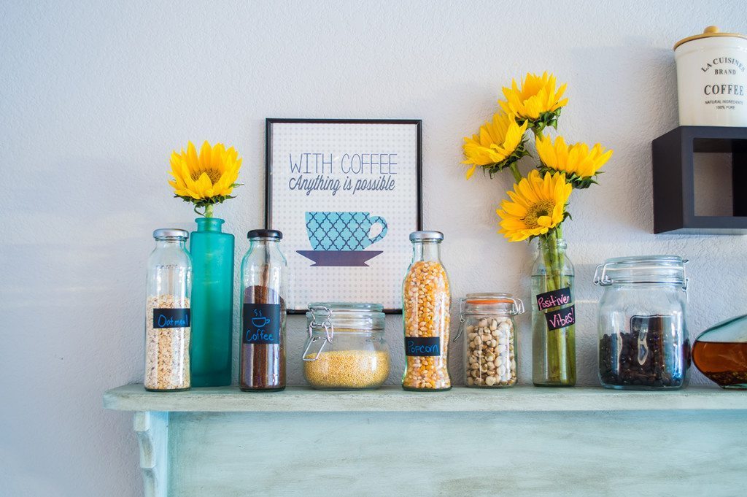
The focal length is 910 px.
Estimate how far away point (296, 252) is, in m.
1.297
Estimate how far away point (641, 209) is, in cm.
133.0
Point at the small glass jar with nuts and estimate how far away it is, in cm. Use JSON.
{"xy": [489, 338], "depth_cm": 120.9}
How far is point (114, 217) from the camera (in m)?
1.303
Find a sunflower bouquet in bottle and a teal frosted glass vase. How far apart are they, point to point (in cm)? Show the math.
Sunflower bouquet in bottle: pixel (539, 209), depth ≈ 126.2 cm
Teal frosted glass vase: pixel (211, 303), depth ≈ 123.0 cm
Offset across the image ≈ 46.9 cm
Depth offset = 126.2 - 123.0 = 3.2 cm
Distance = sqrt(offset across the image^2 + depth offset^2) = sqrt(46.9^2 + 3.2^2) = 47.0 cm
